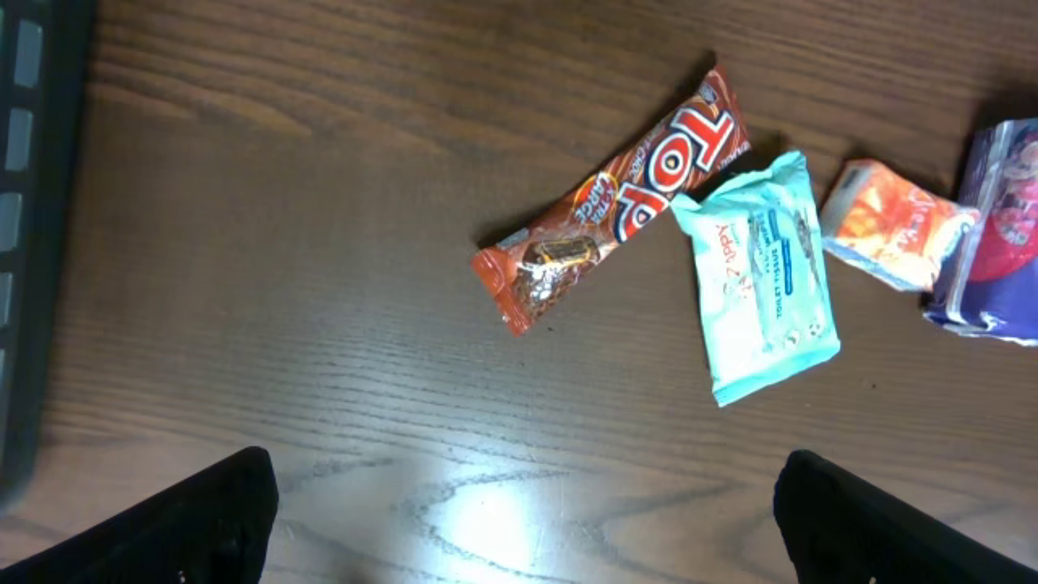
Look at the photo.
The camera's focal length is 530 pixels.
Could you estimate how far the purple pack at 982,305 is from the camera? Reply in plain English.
The camera sees the purple pack at 982,305 at a depth of 28.1 cm.
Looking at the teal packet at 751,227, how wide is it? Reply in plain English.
The width across the teal packet at 751,227 works out to 6.9 cm.
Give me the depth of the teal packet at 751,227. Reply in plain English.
From the lens, the teal packet at 751,227 is about 27.9 cm away.
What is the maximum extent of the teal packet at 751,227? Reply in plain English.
A ruler laid along the teal packet at 751,227 would read about 12.1 cm.
